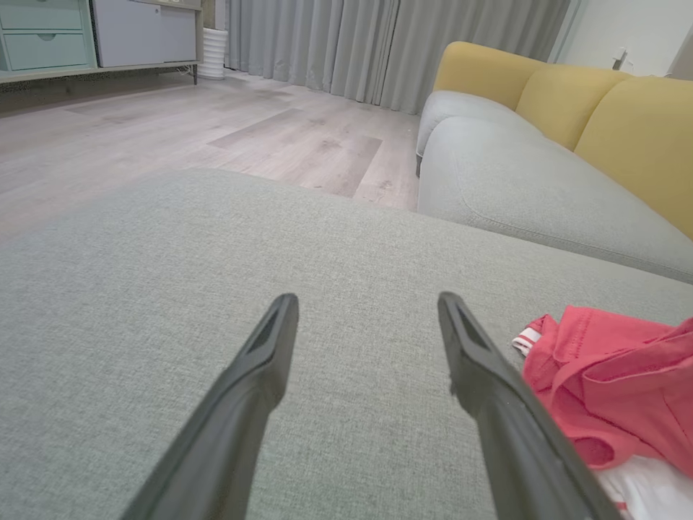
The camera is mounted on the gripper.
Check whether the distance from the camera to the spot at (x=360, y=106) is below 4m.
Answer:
yes
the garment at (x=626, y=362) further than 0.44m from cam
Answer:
no
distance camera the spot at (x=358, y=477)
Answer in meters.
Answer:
0.17m, roughly.
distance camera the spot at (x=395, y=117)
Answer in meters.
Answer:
The depth is 3.16m.
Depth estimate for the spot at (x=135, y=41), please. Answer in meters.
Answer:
It's about 2.02m away.
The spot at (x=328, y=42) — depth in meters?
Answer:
About 3.38m.
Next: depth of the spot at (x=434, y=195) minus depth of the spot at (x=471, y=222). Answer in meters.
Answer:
Something like 0.22m.
